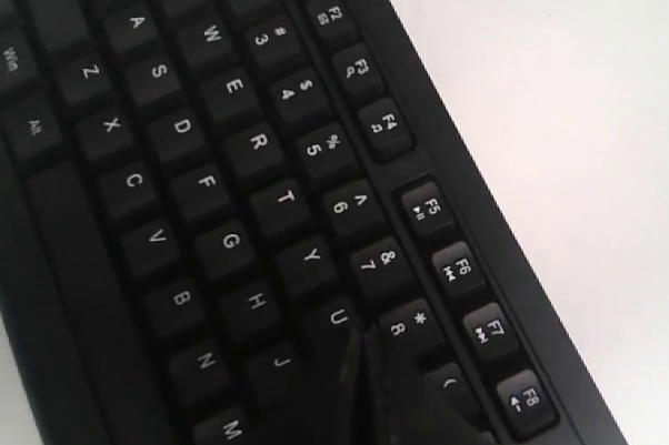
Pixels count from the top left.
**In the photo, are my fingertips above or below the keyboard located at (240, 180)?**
below

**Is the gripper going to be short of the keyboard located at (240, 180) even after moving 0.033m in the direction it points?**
yes

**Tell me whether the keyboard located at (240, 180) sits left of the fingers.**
yes

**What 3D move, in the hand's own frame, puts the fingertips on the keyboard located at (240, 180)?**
0.034m to the left, 0.035m up, 0.056m forward

